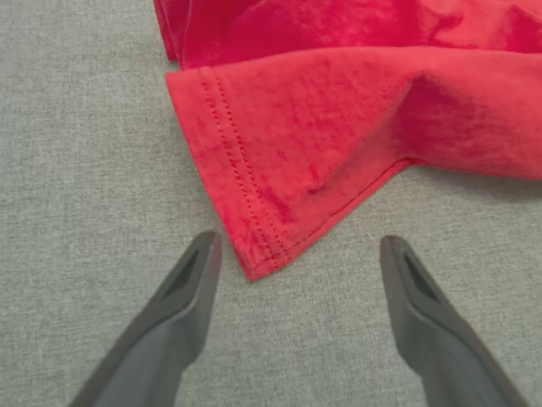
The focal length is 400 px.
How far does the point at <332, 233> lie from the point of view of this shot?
6.2 inches

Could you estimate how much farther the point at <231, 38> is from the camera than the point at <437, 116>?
1.0 inches

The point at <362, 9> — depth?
6.7 inches

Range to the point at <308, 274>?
5.9 inches

